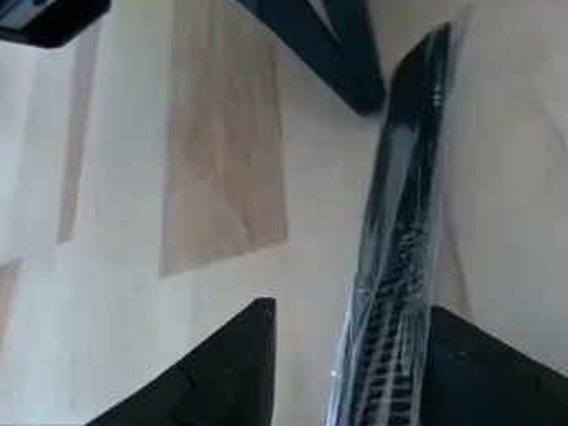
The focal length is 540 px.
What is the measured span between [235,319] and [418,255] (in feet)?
0.148

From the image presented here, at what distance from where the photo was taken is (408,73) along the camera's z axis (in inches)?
5.61

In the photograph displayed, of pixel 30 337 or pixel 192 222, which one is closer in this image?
pixel 192 222

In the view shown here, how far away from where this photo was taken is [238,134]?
17.2 centimetres

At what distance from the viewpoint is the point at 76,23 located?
188 mm

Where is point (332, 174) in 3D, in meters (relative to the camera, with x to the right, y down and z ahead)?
(0.013, -0.011, 0.147)

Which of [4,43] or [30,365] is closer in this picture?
[30,365]

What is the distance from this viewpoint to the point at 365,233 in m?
0.131

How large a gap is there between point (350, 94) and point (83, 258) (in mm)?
112

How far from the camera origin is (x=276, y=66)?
0.175 m

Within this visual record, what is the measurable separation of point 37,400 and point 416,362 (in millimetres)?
136

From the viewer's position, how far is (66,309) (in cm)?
18.4

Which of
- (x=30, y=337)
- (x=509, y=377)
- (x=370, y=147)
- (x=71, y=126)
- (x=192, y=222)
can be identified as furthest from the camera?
(x=71, y=126)

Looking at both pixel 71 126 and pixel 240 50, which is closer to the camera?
pixel 240 50

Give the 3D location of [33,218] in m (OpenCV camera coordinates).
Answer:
(-0.100, 0.002, 0.216)

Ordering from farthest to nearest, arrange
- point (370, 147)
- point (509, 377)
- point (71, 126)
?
point (71, 126), point (370, 147), point (509, 377)

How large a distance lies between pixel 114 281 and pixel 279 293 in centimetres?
6.5

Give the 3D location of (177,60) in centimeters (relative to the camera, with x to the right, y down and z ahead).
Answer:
(-4.0, -5.8, 20.5)

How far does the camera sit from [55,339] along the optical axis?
0.595ft

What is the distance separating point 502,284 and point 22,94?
0.240 metres

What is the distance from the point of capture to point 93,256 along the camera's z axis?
188 millimetres

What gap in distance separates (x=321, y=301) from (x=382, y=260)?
2.2cm

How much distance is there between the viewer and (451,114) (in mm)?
134
